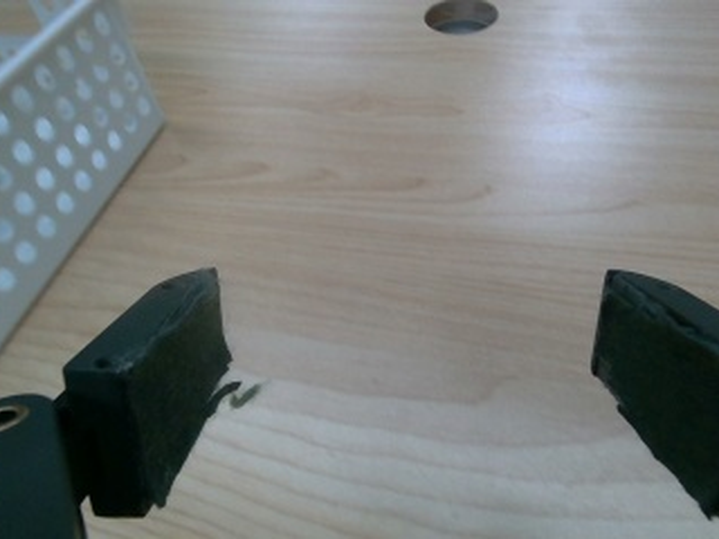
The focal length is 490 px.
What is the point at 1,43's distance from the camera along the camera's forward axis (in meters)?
0.29

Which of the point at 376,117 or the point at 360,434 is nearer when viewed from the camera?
the point at 360,434

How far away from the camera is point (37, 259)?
0.731 ft

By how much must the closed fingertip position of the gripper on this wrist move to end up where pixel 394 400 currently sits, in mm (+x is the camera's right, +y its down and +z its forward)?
(2, 42, 67)

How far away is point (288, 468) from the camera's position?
17.0 centimetres

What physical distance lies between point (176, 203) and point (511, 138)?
0.18 meters

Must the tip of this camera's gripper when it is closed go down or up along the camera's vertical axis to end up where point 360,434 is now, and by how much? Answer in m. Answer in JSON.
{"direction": "down", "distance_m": 0.052}

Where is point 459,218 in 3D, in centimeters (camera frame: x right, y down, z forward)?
(4.6, -2.3, 22.6)

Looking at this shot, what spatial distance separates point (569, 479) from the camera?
15.7 centimetres

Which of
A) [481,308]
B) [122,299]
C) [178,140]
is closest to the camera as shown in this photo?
[481,308]

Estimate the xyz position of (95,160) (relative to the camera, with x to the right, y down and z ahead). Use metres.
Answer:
(-0.133, -0.055, 0.248)

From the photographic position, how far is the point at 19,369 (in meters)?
0.21

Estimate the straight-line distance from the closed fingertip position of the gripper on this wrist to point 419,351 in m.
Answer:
0.08

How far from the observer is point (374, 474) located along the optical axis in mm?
166

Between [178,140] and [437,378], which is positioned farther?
[178,140]

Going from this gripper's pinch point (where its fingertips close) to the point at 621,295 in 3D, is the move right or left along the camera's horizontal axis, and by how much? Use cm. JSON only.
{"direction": "right", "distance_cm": 3.4}

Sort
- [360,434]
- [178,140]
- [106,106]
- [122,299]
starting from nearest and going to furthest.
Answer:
[360,434]
[122,299]
[106,106]
[178,140]

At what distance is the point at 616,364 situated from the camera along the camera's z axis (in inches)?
3.36

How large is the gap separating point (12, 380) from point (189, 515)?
103 mm

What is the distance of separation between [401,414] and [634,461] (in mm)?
78

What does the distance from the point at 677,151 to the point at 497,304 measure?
0.13m

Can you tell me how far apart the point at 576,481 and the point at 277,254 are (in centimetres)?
15.0

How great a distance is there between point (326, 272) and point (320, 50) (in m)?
0.18

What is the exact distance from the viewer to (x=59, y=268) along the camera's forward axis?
238 mm

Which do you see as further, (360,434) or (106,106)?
(106,106)

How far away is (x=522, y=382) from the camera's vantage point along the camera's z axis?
0.18 meters

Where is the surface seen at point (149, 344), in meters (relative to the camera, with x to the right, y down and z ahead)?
(-0.029, 0.011, 0.069)
